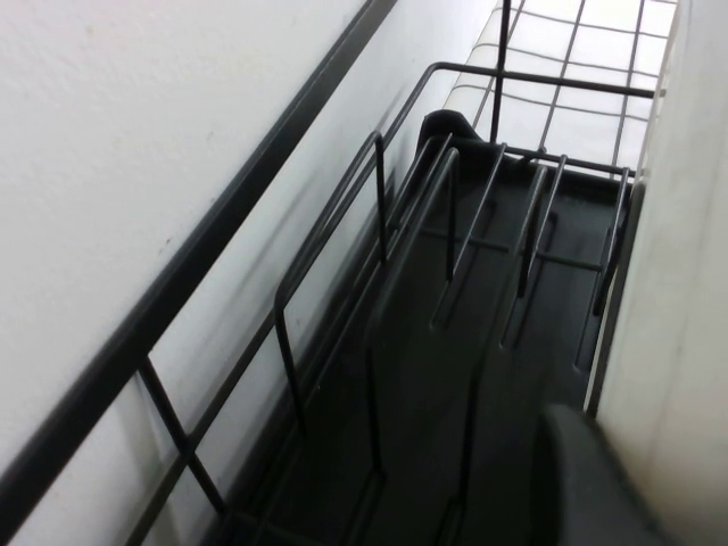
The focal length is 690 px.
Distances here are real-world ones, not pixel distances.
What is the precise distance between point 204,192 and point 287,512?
0.132 metres

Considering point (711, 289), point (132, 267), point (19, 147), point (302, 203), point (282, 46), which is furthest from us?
point (302, 203)

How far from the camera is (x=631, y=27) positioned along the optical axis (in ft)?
1.526

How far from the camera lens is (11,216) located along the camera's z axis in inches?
4.90

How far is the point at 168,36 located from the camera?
0.152 meters

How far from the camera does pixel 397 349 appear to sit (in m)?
0.303

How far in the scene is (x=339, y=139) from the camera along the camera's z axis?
0.270m

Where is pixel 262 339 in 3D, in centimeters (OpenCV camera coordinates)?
(-3.7, 2.1, 24.2)

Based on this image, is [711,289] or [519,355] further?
[519,355]

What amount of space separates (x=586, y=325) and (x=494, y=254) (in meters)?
0.059

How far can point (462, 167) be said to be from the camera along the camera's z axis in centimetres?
36.2

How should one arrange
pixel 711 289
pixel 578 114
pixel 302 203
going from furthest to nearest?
pixel 578 114 → pixel 302 203 → pixel 711 289

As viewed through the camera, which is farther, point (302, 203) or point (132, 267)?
point (302, 203)

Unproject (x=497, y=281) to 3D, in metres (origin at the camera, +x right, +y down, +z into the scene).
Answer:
(0.062, 0.001, 0.328)

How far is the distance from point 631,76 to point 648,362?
37.7cm

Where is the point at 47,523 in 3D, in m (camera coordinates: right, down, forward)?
(-0.073, 0.056, 0.159)

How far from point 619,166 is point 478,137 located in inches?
3.29

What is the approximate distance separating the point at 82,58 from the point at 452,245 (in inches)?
6.95

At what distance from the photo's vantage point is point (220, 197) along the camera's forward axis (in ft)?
0.622

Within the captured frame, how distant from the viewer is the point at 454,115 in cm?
35.1

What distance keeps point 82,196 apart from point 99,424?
2.33 inches

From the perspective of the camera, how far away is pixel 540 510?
0.350ft

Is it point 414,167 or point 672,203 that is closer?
point 672,203
